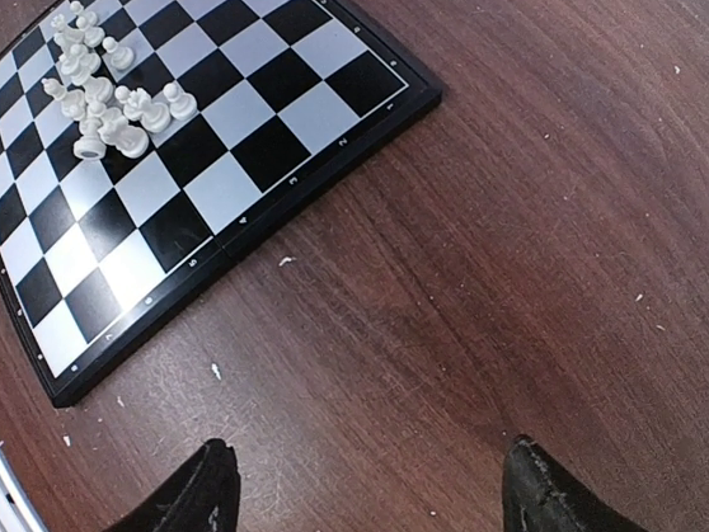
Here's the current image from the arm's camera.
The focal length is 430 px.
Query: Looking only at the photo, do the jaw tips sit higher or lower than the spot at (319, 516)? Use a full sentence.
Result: In the photo, the jaw tips appear higher than the spot at (319, 516).
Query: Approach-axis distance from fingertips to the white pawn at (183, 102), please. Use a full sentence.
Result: To be level with the white pawn at (183, 102), the gripper must still advance 16.5 cm.
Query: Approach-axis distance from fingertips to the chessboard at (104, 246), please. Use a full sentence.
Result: To be level with the chessboard at (104, 246), the gripper must still advance 12.4 cm.
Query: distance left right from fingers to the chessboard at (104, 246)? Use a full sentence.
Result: The left/right gap between the gripper fingers and the chessboard at (104, 246) measures 14.2 cm to the left.
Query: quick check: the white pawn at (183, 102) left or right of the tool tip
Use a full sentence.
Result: The lateral correction needed for the white pawn at (183, 102) is to the left.
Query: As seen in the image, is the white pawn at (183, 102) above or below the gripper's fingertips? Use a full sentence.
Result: The white pawn at (183, 102) appears above the gripper's fingertips in the image.
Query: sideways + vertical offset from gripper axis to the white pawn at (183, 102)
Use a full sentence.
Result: The alignment correction needed for the white pawn at (183, 102) in the gripper frame is 10.0 cm to the left and 6.5 cm up.
